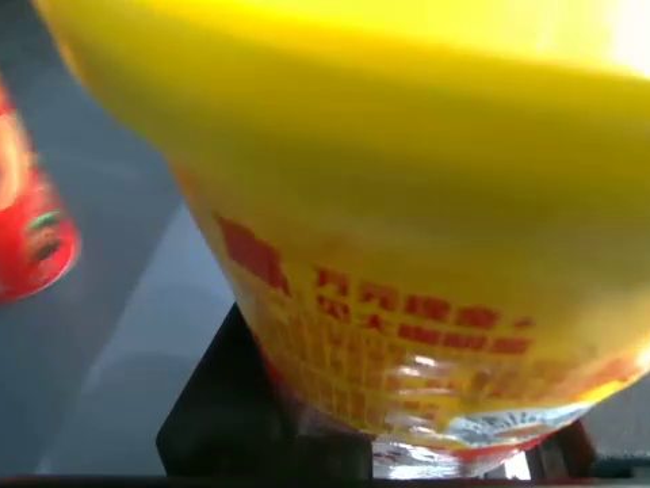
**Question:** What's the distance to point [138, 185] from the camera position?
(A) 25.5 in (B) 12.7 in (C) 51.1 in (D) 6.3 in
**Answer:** B

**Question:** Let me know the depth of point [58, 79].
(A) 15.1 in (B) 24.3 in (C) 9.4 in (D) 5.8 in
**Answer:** A

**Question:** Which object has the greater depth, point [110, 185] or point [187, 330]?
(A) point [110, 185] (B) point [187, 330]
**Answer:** A

